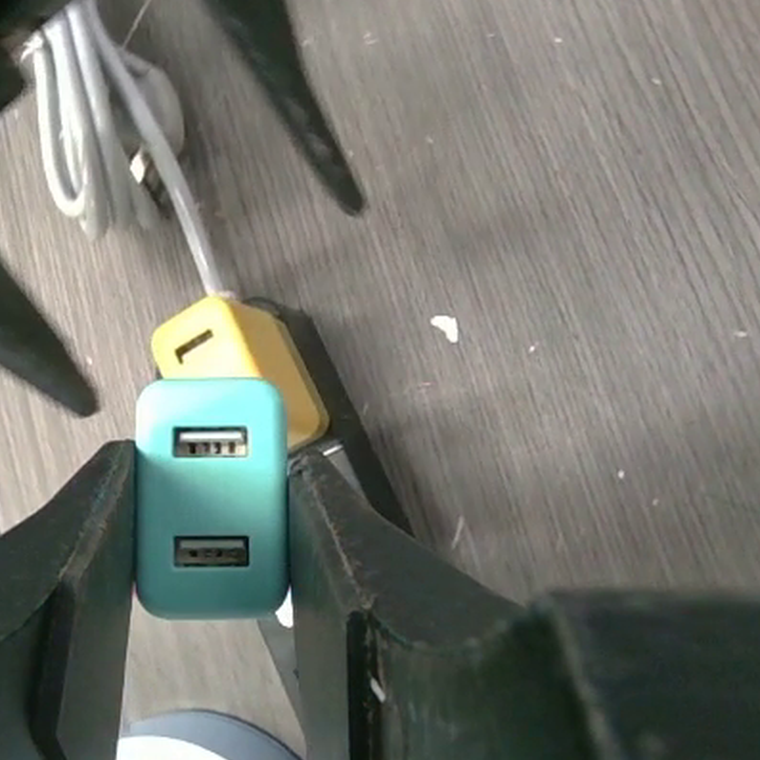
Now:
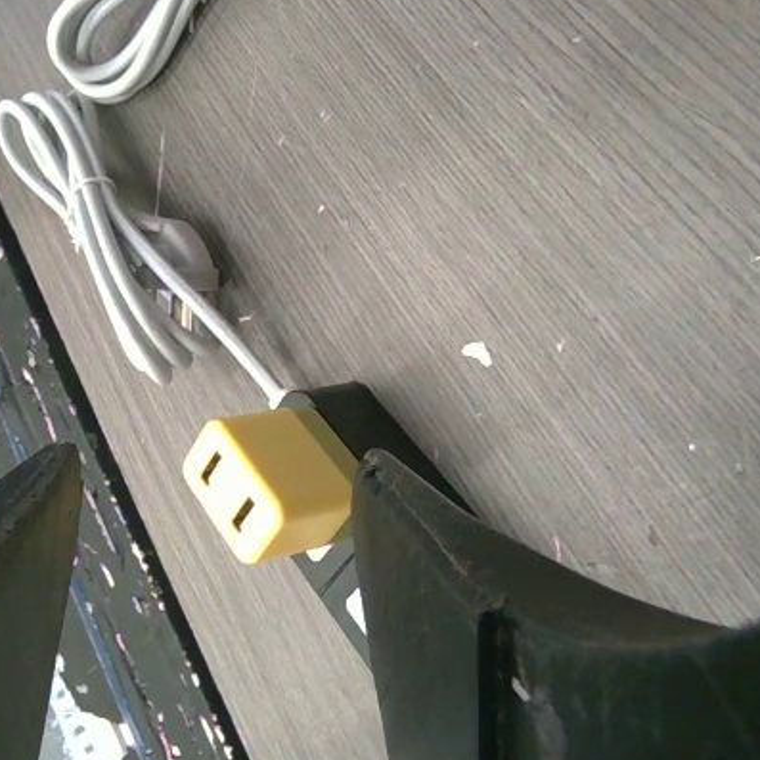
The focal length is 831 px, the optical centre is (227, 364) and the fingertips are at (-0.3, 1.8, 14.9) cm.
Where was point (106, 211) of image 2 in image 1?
[91, 25]
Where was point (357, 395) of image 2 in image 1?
[308, 324]
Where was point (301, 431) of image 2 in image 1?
[279, 341]
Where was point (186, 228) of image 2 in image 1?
[169, 86]
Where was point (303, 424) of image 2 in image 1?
[281, 334]
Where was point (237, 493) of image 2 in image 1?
[213, 380]
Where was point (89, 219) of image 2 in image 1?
[75, 31]
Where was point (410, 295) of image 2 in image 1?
[396, 248]
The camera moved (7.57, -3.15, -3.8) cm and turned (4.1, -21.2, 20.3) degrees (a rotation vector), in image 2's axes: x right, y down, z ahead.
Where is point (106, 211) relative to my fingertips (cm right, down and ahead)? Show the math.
Match in image 1: (91, 25)
Lens distortion: small
With the camera's turn undone = (91, 25) rotated by (-4.1, 21.2, -20.3) degrees = (299, 108)
Parallax in x = 299 - 106 = 193 px
Pixels from centre = 299 - 227 = 72 px
Depth = (focal length * move right - pixels from centre * move ahead) / parallax = (831 * 7.57 - 72 * (-3.8)) / 193 = (6290.67 - (-273.6)) / 193 = 6564.27 / 193 = 34.0 cm
Right of the camera = (x - centre x) * depth / focal length = (106 - 227) * 34.0 / 831 = -5.0 cm
Down from the camera = (y - centre y) * depth / focal length = (211 - 364) * 34.0 / 831 = -6.3 cm
From the fingertips = (right, down, depth) - fingertips = (-5.0, -6.3, 34.0) - (-0.3, 1.8, 14.9) = (-4.7, -8.1, 19.1) cm
Would the fingertips close on that exact spot? no
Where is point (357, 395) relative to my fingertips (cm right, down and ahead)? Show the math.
Match in image 1: (308, 324)
Lens distortion: small
With the camera's turn undone = (308, 324) rotated by (-4.1, 21.2, -20.3) degrees = (627, 295)
Parallax in x = 627 - 357 = 270 px
Pixels from centre = 627 - 227 = 400 px
Depth = (focal length * move right - pixels from centre * move ahead) / parallax = (831 * 7.57 - 400 * (-3.8)) / 270 = (6290.67 - (-1520)) / 270 = 7810.67 / 270 = 28.9 cm
Right of the camera = (x - centre x) * depth / focal length = (357 - 227) * 28.9 / 831 = 4.5 cm
Down from the camera = (y - centre y) * depth / focal length = (395 - 364) * 28.9 / 831 = 1.1 cm
From the fingertips = (right, down, depth) - fingertips = (4.5, 1.1, 28.9) - (-0.3, 1.8, 14.9) = (4.8, -0.7, 14.0) cm
Would the fingertips close on that exact spot? no
